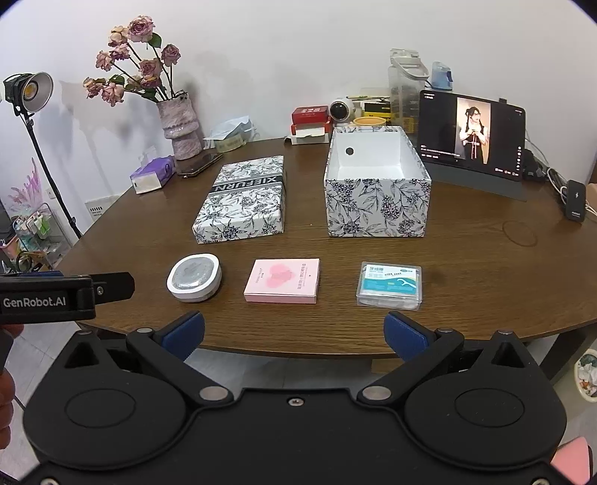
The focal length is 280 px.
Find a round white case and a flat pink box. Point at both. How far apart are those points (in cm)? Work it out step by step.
Round white case: at (194, 277), depth ~ 36.9 cm
Flat pink box: at (283, 281), depth ~ 36.1 cm
Gap in the image plane ~ 12.4 cm
Depth gap = 36.9 - 36.1 = 0.8 cm
Straight-line distance = sqrt(gap in the image plane**2 + depth gap**2) = sqrt(12.4**2 + 0.8**2) = 12.4 cm
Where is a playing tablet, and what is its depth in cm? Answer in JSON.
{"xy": [472, 134], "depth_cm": 53.4}
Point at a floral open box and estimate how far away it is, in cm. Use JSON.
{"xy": [377, 207], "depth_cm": 39.0}
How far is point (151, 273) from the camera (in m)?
0.44
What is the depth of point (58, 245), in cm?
153.3
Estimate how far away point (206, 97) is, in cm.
86.4
